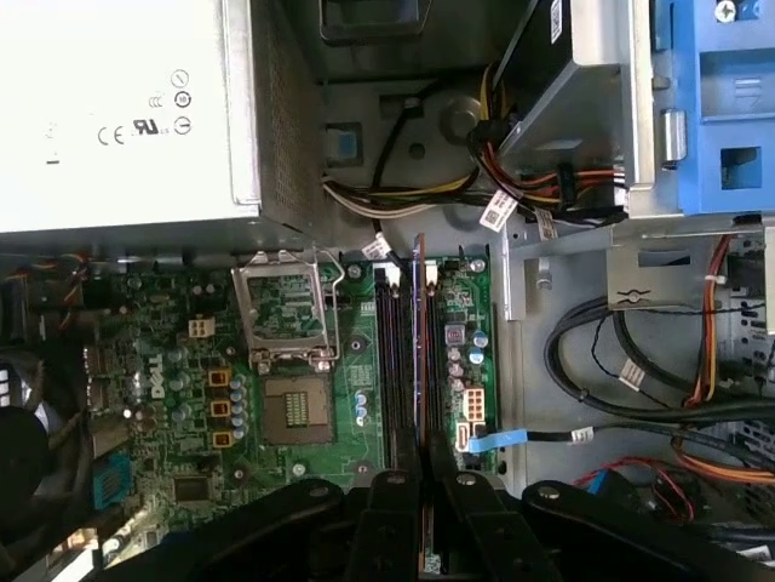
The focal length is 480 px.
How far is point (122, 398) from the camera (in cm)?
28.7
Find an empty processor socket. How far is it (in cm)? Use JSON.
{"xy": [293, 406], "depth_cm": 28.4}
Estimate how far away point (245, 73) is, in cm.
13.8
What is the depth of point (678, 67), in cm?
13.0
